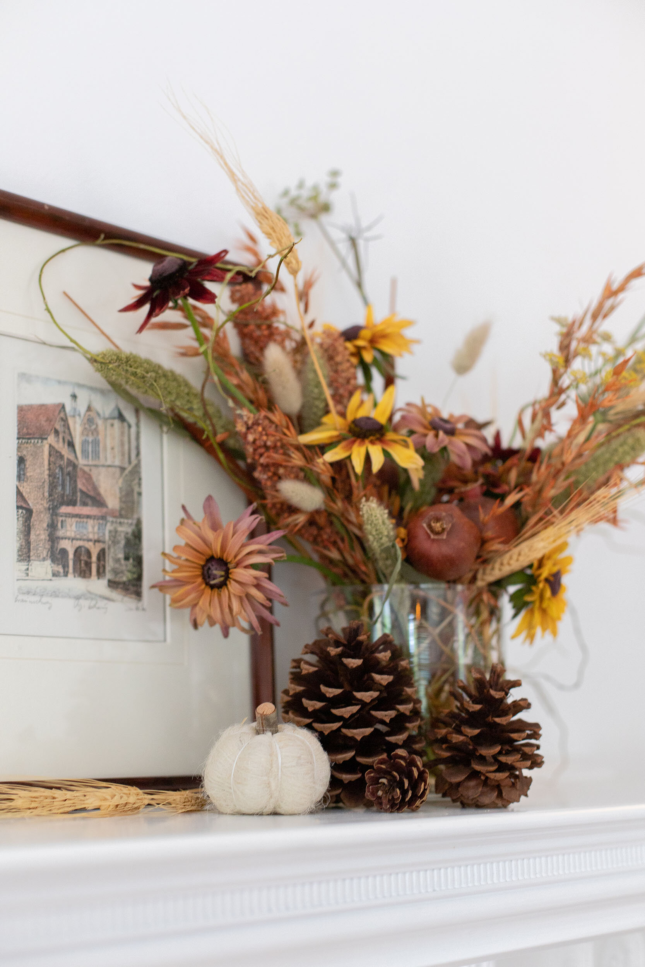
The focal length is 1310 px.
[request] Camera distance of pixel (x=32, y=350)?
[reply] The range from the camera to pixel (x=32, y=350) is 86.6 centimeters.
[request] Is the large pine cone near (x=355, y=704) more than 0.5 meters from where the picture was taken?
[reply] Yes
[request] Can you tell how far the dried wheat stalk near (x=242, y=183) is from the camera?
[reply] The depth of the dried wheat stalk near (x=242, y=183) is 87.8 centimeters.
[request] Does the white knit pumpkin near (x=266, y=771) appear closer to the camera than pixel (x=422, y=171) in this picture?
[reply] Yes
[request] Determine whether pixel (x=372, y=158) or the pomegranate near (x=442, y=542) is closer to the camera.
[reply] Checking pixel (x=372, y=158) against the pomegranate near (x=442, y=542), the one with less depth is the pomegranate near (x=442, y=542).
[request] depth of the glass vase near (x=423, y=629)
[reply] Along the camera's viewing axis, the glass vase near (x=423, y=629) is 91.4 centimeters out.
